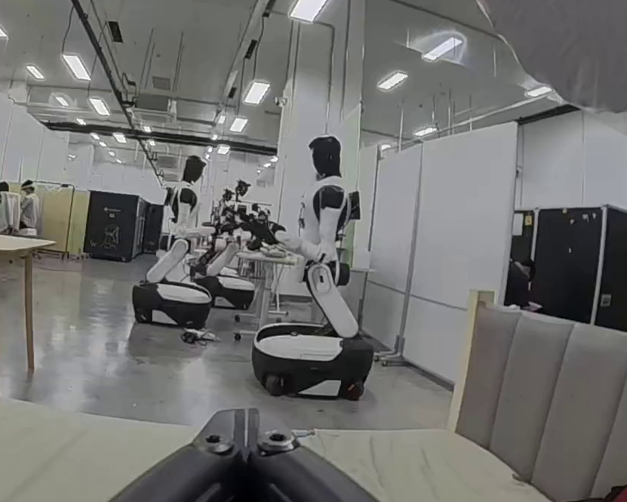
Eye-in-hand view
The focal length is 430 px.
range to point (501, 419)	34.9 inches
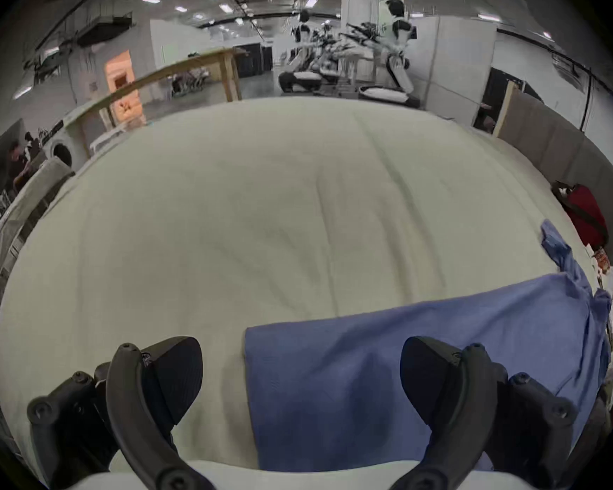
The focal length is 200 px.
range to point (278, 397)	3.6 inches
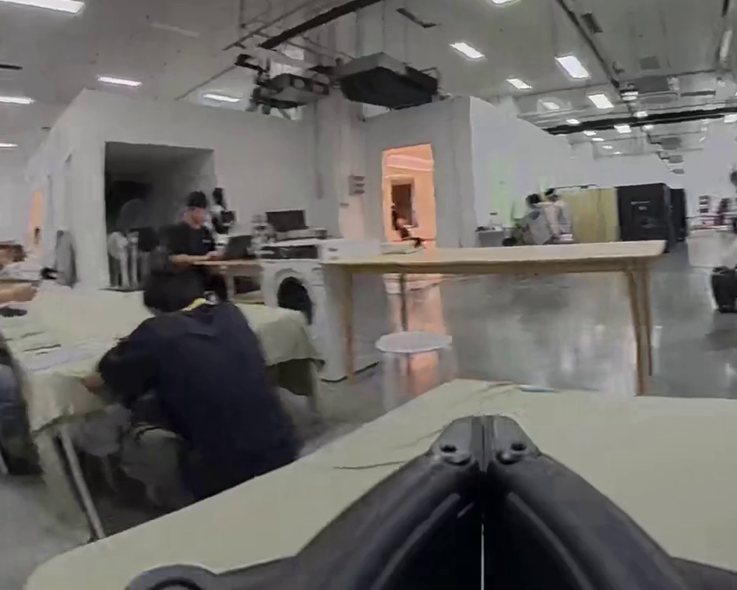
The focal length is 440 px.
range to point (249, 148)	288.0 inches
